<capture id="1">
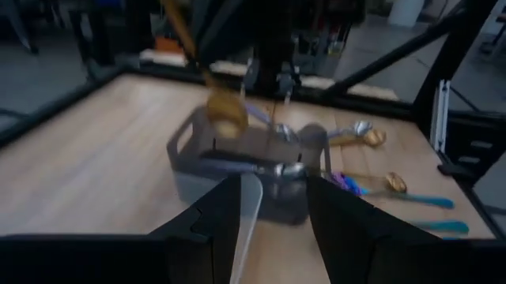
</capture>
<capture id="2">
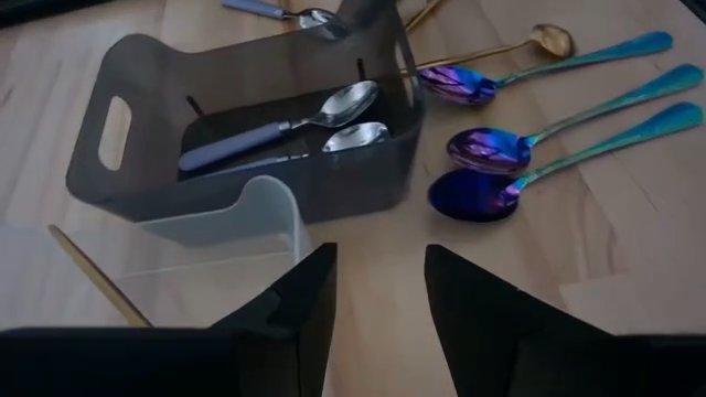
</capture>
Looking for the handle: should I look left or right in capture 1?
right
